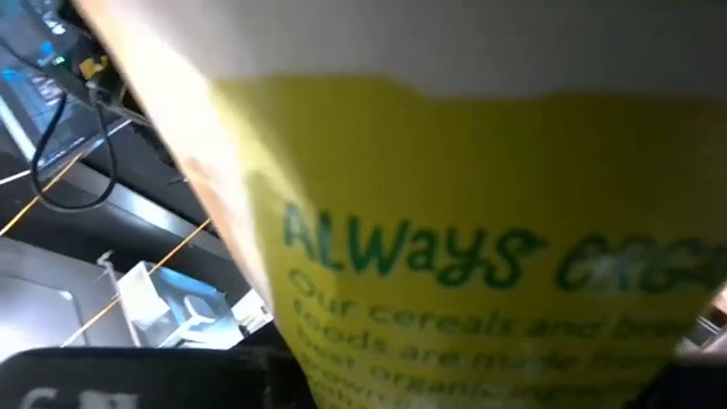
* **3D dist the surface at <674, 86> to the surface at <525, 243>:** 0.9 inches
* **the surface at <115, 106> → the surface at <674, 56> length:** 16.9 inches
* **3D dist the surface at <378, 295> to the surface at <565, 195>:** 1.1 inches
* **viewer distance to the surface at <565, 195>:** 1.8 inches
* **farther object (the surface at <115, 106> | the surface at <525, 243>):** the surface at <115, 106>
* **lens-to-surface at <674, 56> distance:** 1.6 inches
